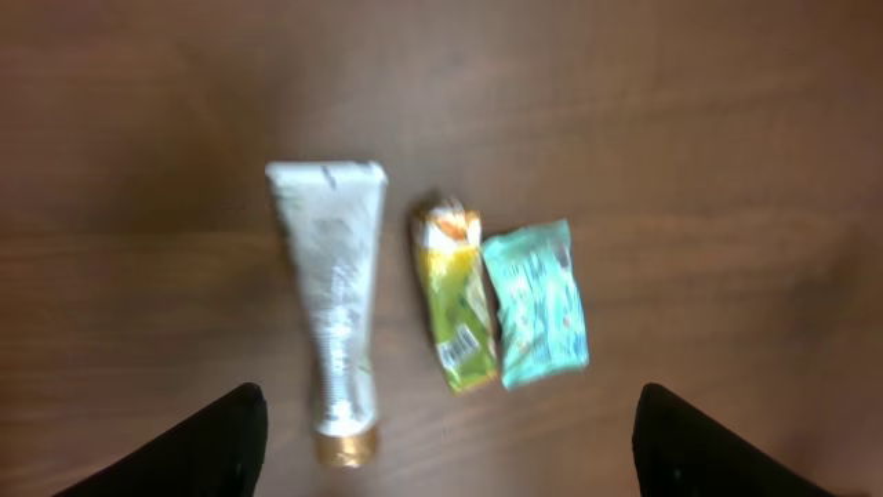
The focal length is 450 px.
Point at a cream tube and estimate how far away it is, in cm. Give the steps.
Pixel: (329, 193)
Endpoints: (326, 163), (326, 463)
Size in the image = 463 - 163 = 300 px
Physical size: about 21.0 cm
Distance = focal length * physical size / size in the image = 450 * 21.0 / 300 = 31.5 cm
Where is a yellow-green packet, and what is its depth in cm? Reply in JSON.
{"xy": [446, 232], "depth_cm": 29.2}
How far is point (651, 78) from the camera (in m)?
0.368
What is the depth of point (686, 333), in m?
0.434
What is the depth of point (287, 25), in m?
0.295
